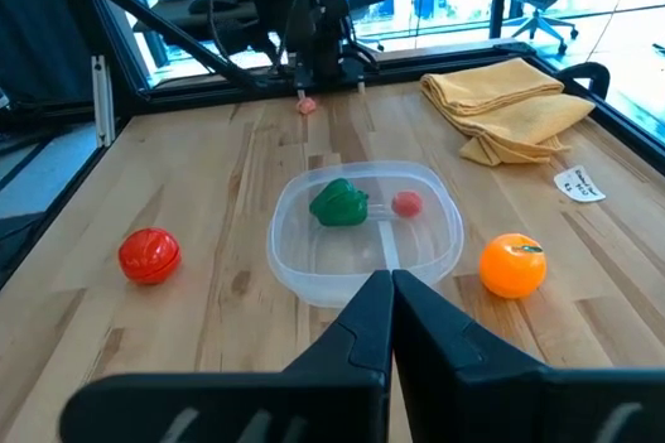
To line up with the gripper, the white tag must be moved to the left in this image.
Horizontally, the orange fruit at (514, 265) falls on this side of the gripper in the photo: right
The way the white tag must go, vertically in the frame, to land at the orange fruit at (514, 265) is down.
